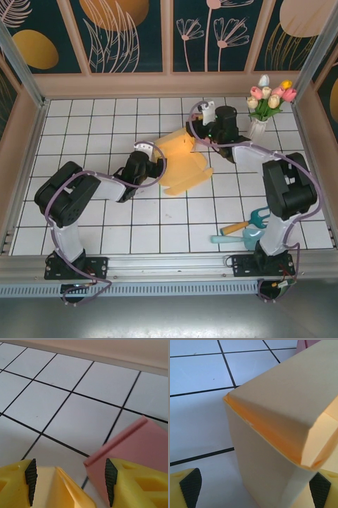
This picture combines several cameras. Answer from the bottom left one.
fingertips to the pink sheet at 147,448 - 13.9 centimeters
